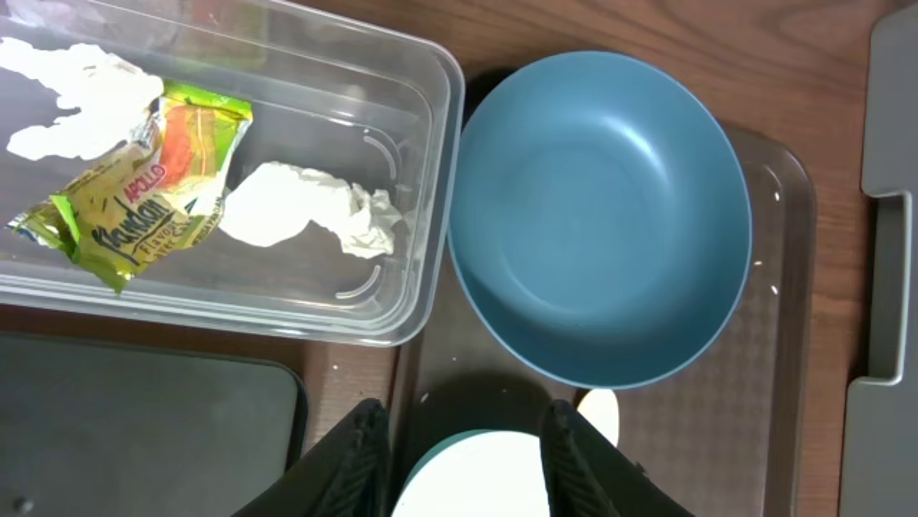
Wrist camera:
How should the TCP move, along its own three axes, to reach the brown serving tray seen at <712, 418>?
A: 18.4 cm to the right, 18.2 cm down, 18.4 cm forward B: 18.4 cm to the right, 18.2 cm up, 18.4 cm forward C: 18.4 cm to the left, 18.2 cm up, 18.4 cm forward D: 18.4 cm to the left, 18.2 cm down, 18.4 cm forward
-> A
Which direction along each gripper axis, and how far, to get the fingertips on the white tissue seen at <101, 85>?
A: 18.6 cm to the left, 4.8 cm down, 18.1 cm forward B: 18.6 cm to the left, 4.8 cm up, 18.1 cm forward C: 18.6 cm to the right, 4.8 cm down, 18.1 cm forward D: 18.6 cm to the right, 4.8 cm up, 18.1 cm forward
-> B
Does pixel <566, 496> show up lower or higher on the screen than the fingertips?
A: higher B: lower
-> B
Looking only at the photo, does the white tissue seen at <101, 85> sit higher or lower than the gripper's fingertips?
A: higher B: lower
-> A
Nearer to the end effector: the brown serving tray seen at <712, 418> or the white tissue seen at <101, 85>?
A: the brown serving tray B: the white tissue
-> B
